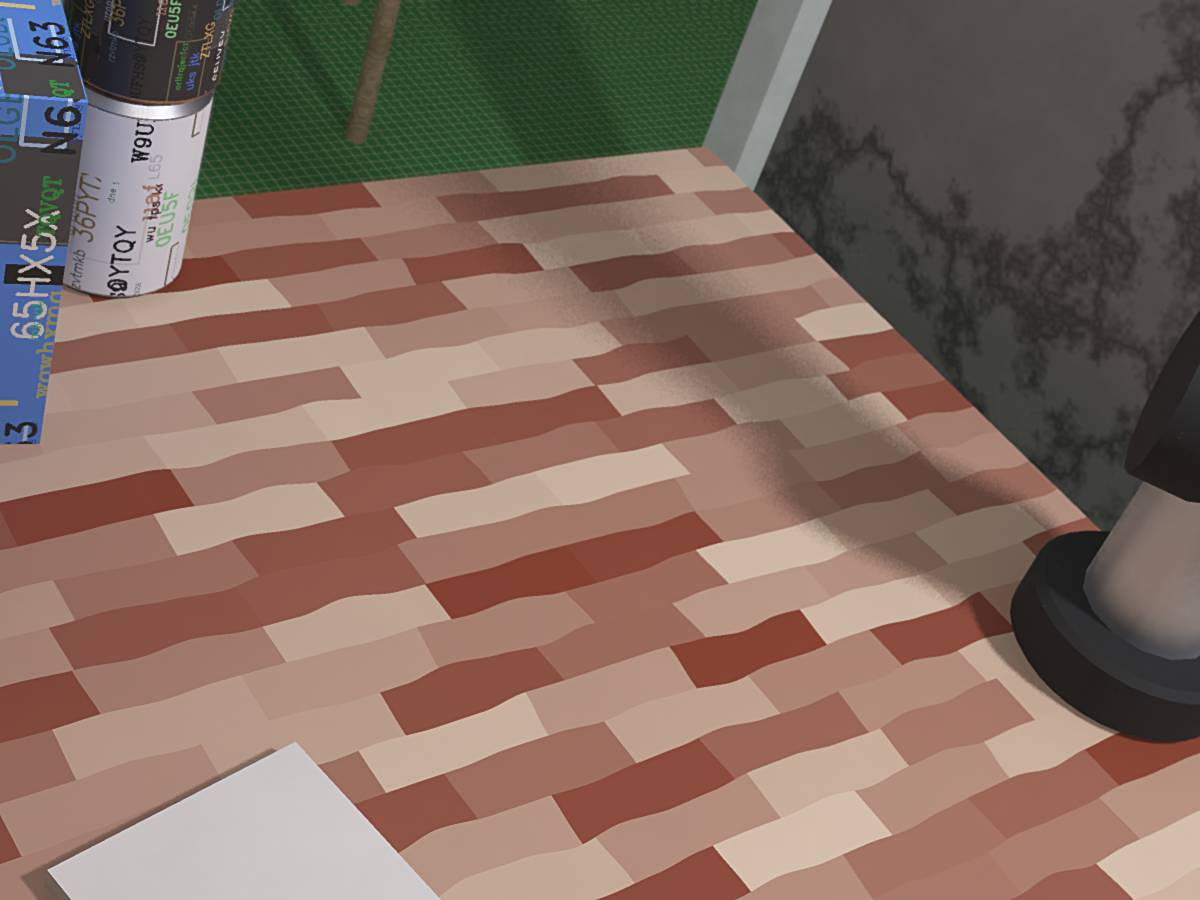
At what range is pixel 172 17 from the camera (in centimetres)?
80.1

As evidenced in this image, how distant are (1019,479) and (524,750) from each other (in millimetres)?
381

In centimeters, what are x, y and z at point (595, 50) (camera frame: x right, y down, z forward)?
(-0.7, -61.4, 282.7)

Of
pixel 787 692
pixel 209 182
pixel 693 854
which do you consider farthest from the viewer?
pixel 209 182

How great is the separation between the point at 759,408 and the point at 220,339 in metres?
0.29

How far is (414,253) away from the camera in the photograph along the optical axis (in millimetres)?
1002

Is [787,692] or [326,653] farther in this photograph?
[787,692]

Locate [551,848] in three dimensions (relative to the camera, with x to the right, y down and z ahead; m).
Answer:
(-0.019, 0.156, 0.721)

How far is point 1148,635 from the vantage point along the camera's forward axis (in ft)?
2.83

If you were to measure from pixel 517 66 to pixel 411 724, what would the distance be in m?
2.08

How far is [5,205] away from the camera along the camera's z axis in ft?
2.35

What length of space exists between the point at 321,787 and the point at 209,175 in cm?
167.6

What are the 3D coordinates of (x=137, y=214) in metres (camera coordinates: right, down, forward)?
(-0.217, -0.111, 0.864)

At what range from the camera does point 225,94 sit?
2.42 m

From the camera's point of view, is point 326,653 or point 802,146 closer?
point 326,653

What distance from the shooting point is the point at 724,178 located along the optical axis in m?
1.17

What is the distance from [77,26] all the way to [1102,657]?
54.7 centimetres

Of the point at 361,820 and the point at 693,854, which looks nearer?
the point at 361,820

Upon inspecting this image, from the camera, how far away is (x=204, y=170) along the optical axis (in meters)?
2.27

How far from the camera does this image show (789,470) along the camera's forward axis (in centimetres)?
95.4

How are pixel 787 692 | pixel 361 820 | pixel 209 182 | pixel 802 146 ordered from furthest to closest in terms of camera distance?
pixel 209 182, pixel 802 146, pixel 787 692, pixel 361 820

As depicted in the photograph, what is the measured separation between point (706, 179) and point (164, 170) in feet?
1.35

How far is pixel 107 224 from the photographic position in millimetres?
863
